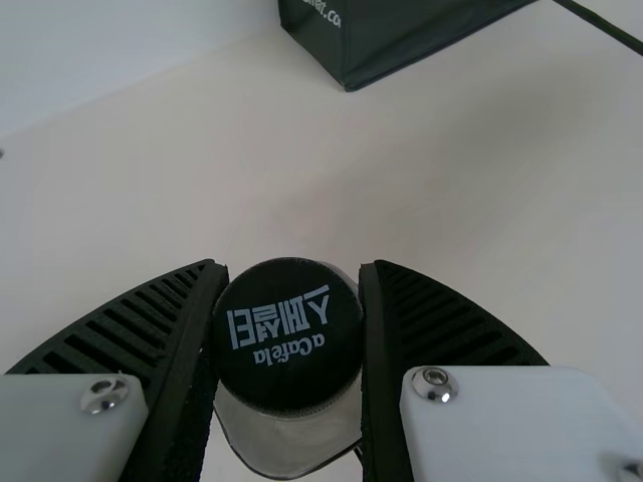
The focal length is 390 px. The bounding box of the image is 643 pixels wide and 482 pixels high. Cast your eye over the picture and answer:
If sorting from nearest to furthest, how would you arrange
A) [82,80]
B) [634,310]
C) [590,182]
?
[634,310] → [590,182] → [82,80]

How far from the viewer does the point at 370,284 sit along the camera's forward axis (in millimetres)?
109

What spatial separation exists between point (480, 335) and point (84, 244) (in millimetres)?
321

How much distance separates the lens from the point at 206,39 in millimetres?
407

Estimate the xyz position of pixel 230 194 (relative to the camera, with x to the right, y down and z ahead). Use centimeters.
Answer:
(-7.7, -3.5, 33.3)

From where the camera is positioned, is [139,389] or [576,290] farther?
[576,290]

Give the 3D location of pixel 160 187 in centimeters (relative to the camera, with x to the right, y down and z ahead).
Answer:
(-14.0, -4.1, 33.8)

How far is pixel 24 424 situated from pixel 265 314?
5.1 centimetres

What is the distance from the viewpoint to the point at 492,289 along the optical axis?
0.288 meters

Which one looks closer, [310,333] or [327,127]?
[310,333]

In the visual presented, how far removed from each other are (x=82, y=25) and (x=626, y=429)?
0.433m

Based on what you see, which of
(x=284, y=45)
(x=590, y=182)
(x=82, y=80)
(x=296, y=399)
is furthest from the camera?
(x=284, y=45)

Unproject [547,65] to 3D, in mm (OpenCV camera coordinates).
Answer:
(230, -173, 396)

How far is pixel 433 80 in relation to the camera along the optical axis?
1.279 feet

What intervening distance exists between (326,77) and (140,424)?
38.2 cm

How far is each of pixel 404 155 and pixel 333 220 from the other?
0.092 metres

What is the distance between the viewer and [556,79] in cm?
38.6

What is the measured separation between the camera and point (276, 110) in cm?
37.6

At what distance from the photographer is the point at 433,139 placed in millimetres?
355

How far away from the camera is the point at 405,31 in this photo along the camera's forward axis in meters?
0.370

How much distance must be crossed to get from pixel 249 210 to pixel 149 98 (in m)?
0.173

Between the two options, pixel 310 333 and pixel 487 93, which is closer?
pixel 310 333

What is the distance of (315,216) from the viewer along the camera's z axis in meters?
0.321
